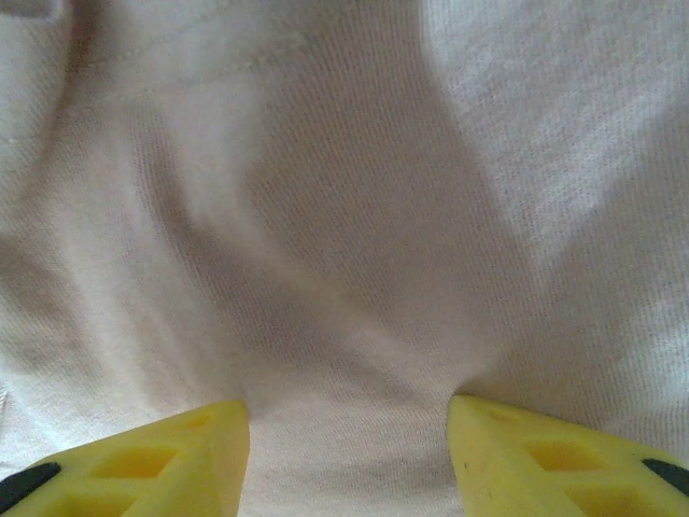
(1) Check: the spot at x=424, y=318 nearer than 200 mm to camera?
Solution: yes
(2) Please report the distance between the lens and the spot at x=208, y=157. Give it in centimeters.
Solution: 7.8
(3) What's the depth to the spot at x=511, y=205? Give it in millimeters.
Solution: 72
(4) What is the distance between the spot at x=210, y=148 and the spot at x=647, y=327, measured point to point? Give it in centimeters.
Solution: 8.7
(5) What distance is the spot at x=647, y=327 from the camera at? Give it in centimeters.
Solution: 7.6
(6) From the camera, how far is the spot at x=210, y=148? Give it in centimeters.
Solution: 7.7
